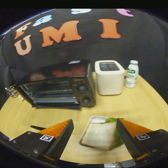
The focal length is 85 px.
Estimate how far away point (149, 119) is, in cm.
28.5
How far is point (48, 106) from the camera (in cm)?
37.7
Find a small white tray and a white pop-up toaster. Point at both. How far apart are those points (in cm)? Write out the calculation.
Small white tray: at (95, 119), depth ≈ 30.8 cm
White pop-up toaster: at (109, 78), depth ≈ 33.6 cm
Offset across the image ≈ 19.2 cm
Depth offset = 33.6 − 30.8 = 2.8 cm
Straight-line distance = √(offset across the image² + depth offset²) = √(19.2² + 2.8²) = 19.4 cm
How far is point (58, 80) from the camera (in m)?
0.251
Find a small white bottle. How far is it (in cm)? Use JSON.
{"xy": [132, 73], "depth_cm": 39.2}
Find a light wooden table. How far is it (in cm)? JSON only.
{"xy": [139, 108], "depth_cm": 33.5}
